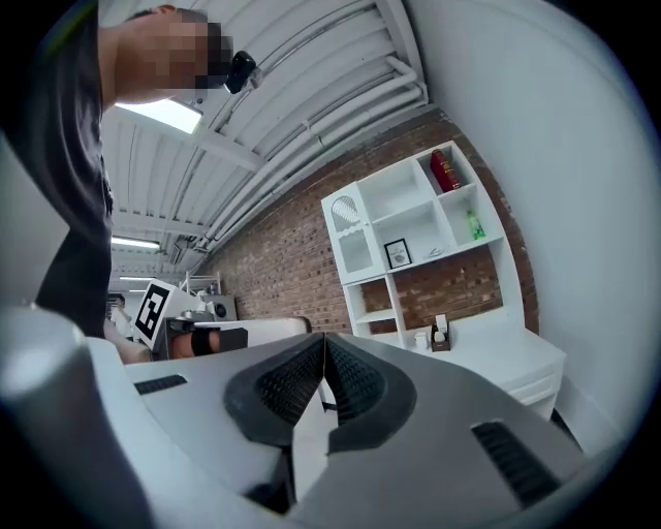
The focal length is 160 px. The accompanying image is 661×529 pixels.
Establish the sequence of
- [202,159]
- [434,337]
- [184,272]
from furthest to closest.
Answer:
1. [184,272]
2. [202,159]
3. [434,337]

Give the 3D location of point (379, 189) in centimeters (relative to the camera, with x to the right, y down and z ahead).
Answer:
(40.3, -54.7, 112.8)

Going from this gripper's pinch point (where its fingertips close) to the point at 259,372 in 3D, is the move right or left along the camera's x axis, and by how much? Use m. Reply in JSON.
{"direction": "left", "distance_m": 0.026}

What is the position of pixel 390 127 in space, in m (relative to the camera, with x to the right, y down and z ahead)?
(0.612, -1.286, 1.190)

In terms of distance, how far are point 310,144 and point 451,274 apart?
167.1 centimetres

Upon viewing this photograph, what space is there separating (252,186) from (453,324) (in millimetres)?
2234

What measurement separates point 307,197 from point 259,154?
0.825 meters

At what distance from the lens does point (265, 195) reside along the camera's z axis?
1.795 meters

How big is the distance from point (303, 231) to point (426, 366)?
1.663 m

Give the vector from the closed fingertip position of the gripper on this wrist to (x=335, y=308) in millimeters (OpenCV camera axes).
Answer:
(72, 399, 1292)

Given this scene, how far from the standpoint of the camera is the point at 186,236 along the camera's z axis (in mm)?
2642

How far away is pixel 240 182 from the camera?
1886 mm

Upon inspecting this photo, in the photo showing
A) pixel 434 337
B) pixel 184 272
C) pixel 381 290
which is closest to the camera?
pixel 434 337

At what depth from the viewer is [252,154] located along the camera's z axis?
148.8cm

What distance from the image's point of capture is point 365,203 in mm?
1008

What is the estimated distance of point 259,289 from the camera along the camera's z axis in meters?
2.006

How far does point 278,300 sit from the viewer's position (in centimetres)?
179.8

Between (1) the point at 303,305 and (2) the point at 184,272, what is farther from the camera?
(2) the point at 184,272

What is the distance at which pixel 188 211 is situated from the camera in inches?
80.23

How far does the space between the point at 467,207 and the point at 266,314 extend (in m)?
2.315

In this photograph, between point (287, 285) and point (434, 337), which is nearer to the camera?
point (434, 337)

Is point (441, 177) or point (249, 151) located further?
point (249, 151)

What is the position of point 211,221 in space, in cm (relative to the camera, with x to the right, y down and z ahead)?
(-222.2, -72.1, 252.1)

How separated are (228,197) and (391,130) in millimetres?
2366

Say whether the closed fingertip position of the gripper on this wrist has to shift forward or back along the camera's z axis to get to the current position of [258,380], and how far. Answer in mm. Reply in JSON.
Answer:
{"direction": "back", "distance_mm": 49}

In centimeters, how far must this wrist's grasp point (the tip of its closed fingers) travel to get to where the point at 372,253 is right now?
86.0

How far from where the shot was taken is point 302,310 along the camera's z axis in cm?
159.8
